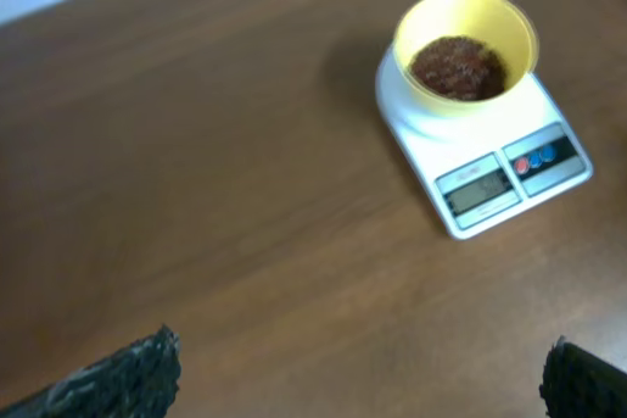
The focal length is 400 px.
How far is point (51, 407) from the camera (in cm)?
6.0
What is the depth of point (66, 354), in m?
0.36
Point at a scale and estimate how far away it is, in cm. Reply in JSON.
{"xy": [498, 159], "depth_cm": 37.7}
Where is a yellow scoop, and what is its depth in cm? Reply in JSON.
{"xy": [487, 20], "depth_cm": 36.7}
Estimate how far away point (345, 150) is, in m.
0.41
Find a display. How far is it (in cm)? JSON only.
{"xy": [485, 188], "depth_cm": 37.2}
